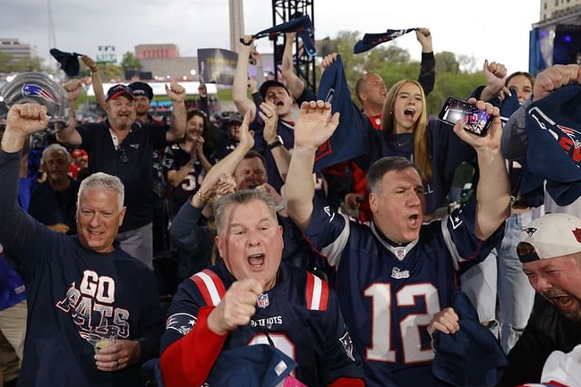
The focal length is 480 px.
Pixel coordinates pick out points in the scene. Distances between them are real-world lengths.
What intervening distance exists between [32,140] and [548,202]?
4911 millimetres

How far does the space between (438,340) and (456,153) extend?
166 centimetres

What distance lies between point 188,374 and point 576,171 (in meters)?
1.82

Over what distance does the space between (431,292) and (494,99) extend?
1695 mm

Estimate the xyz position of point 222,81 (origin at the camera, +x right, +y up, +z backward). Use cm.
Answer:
(-204, 336, -1424)

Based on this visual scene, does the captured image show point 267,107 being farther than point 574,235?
Yes

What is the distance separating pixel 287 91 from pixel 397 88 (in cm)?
179

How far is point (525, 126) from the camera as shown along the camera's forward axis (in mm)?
2238

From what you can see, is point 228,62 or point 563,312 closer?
point 563,312

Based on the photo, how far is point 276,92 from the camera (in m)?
5.00

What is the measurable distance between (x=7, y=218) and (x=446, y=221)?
7.02 feet

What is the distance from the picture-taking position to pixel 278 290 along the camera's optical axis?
80.2 inches

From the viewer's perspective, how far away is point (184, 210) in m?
2.94

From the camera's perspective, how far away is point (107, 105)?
4.70 meters

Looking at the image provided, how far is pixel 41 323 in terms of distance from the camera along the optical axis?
246cm

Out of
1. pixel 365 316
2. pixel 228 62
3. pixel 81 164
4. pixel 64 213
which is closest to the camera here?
pixel 365 316

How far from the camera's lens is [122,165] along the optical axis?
464 cm

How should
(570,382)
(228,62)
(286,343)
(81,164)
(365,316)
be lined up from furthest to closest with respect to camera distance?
(228,62)
(81,164)
(365,316)
(286,343)
(570,382)

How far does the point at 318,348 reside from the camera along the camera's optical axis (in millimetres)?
2031

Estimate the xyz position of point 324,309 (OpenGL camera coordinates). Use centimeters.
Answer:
(14, -49, -203)

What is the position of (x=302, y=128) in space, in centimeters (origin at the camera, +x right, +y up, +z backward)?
(6, 33, -241)

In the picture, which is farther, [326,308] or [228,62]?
[228,62]

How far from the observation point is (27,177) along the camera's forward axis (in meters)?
4.72
